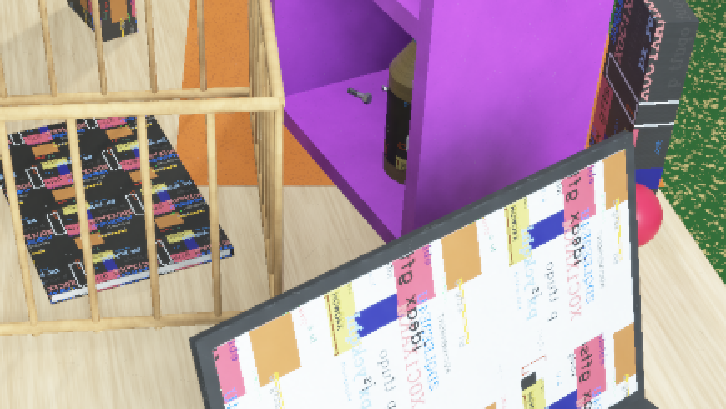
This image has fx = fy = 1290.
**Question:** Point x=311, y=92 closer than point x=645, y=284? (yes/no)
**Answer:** No.

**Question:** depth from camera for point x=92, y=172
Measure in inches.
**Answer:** 45.5

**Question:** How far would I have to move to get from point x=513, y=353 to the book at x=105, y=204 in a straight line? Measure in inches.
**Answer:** 16.7

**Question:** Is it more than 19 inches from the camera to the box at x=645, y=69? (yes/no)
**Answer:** Yes.

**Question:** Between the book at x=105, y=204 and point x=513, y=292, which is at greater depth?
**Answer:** book at x=105, y=204

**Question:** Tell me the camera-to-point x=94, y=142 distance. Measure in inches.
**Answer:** 46.9

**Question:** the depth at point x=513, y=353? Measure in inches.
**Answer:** 34.1

